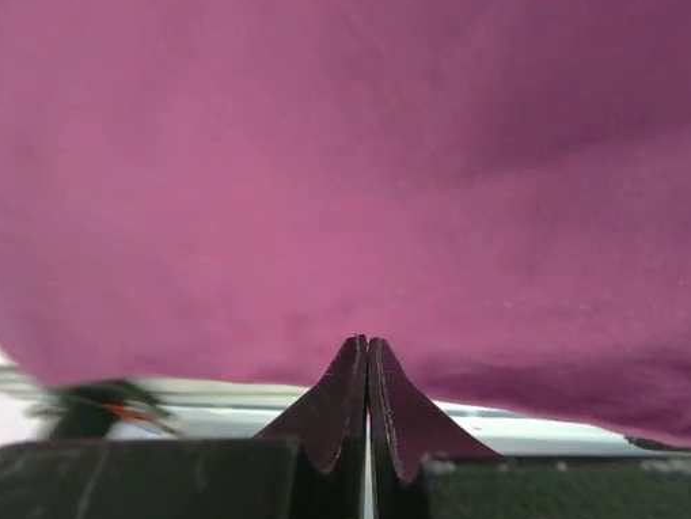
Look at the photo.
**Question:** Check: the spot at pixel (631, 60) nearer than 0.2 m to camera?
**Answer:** Yep

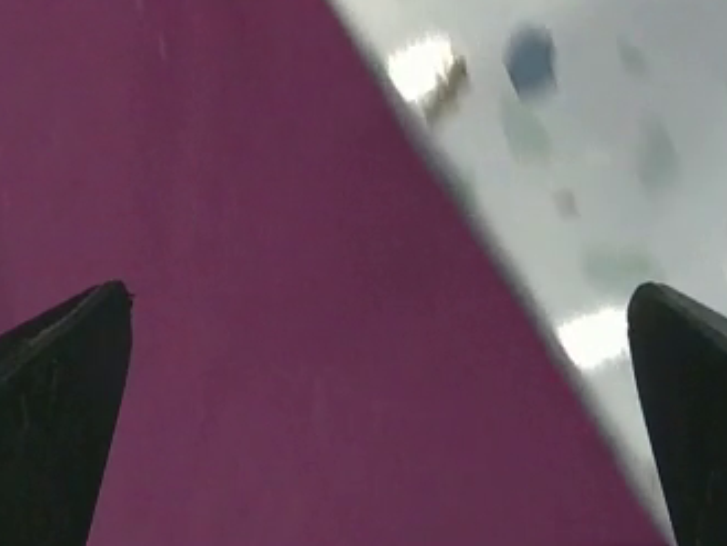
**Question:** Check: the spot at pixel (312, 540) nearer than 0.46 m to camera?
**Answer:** Yep

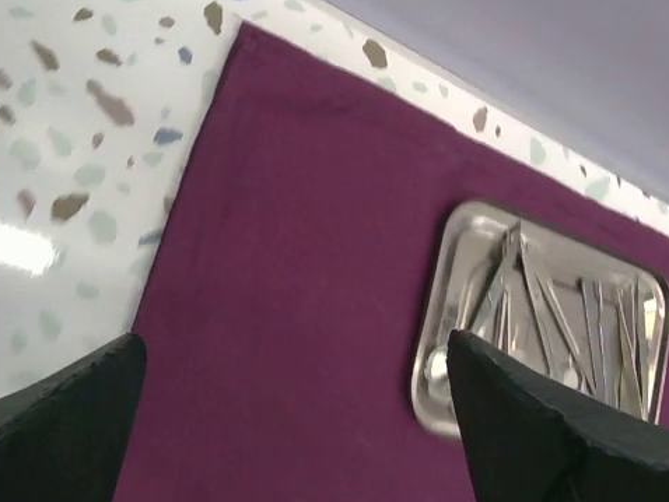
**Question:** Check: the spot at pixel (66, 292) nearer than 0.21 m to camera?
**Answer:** Nope

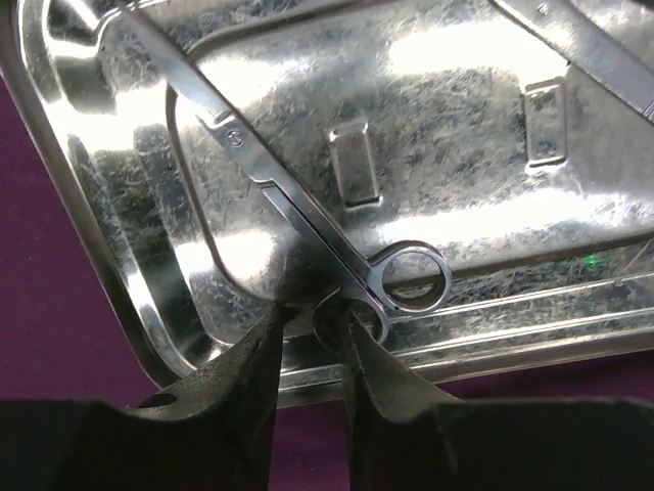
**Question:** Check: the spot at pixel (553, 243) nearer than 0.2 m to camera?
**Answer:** Yep

